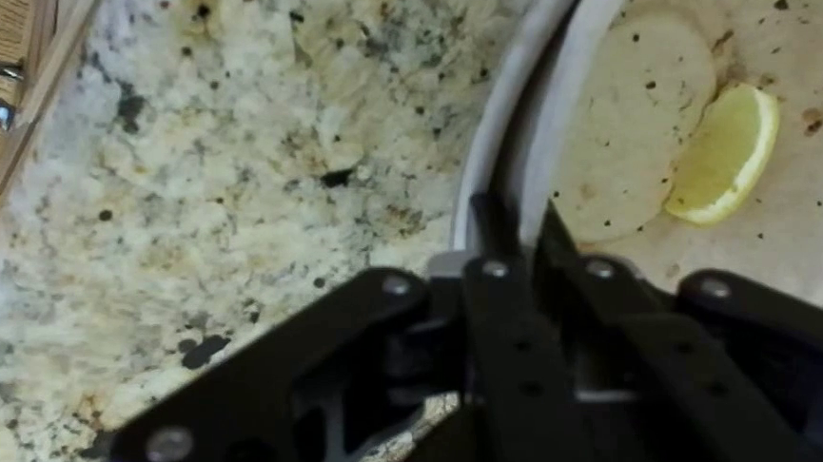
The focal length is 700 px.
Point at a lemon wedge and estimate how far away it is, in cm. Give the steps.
Location: (730, 146)
Edges: (690, 222), (760, 90)
Size in the image = √((760 - 690)² + (222 - 90)²) = 149 px
True size ≈ 5.4 cm
Distance = focal length × true size / size in the image = 700 × 5.4 / 149 = 25.4 cm
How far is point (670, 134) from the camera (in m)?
0.263
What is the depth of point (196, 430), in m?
0.087
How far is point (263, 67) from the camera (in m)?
0.203
